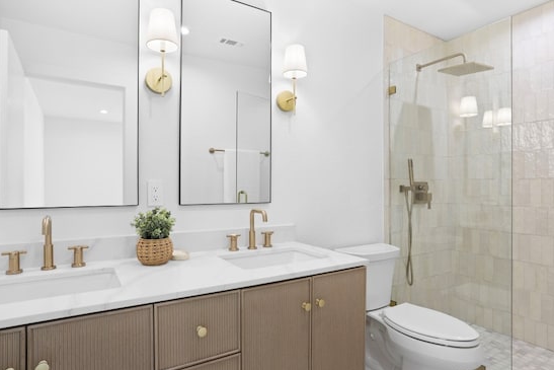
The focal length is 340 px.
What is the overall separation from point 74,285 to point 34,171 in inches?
18.8

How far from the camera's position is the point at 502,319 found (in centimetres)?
197

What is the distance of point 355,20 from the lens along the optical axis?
7.68 feet

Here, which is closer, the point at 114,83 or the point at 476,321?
the point at 114,83

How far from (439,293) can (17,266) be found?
2299mm

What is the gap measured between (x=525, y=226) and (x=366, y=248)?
1.26 metres

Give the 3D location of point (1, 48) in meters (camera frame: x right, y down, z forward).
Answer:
(-1.05, -0.52, 1.28)

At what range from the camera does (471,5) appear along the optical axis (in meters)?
2.38

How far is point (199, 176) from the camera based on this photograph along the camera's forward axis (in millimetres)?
1704

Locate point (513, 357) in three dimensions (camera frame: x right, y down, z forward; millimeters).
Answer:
(1553, 1130, 2317)

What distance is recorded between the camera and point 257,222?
191 centimetres

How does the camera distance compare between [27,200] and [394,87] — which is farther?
[394,87]

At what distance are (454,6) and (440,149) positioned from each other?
3.35 feet

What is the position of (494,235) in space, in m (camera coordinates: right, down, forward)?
(1.26, 0.29, 2.05)

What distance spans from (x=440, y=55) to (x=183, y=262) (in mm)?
1965

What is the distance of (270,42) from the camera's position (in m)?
1.94

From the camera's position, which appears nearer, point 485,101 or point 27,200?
point 27,200

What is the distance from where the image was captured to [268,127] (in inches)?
76.0

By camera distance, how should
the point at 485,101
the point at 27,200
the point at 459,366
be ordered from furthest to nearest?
1. the point at 485,101
2. the point at 459,366
3. the point at 27,200

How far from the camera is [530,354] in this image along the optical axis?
236 centimetres

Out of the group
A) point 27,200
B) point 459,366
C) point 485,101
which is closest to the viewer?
point 27,200

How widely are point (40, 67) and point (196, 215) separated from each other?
91 centimetres

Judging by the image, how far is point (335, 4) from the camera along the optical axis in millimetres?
2230
